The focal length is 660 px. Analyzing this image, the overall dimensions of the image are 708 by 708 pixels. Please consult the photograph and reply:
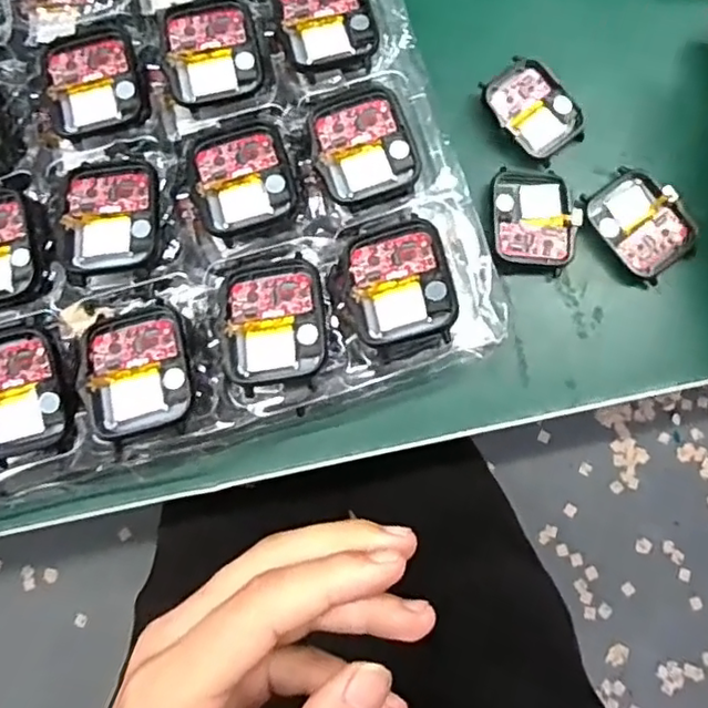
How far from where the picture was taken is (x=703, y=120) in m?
0.298

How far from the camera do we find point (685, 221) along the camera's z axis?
28.5cm

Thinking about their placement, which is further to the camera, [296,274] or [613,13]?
[613,13]

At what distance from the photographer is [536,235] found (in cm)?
28.9

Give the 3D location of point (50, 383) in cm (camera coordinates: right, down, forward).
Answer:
(-10.9, 0.9, 24.4)

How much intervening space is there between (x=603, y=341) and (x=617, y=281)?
0.092 feet

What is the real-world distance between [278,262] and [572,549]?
87.4 cm

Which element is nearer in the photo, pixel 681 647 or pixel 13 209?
pixel 13 209

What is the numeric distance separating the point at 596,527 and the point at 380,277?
870 mm

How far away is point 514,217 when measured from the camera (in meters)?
0.290

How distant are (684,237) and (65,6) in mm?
286

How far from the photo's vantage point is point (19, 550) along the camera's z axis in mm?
1002

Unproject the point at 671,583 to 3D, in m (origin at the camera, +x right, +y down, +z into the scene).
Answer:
(0.445, 0.309, 0.999)

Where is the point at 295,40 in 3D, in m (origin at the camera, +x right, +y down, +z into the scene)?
(-0.023, -0.124, 0.246)

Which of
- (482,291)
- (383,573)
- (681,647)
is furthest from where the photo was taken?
(681,647)

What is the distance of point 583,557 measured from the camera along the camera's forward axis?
995 millimetres

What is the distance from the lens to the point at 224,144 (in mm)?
251

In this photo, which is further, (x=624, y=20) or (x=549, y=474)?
(x=549, y=474)

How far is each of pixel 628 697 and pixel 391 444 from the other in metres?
0.878

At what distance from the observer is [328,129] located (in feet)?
0.817

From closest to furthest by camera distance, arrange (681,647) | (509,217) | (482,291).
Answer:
(482,291), (509,217), (681,647)

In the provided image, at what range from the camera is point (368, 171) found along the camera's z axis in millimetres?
250

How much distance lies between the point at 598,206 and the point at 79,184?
0.219m
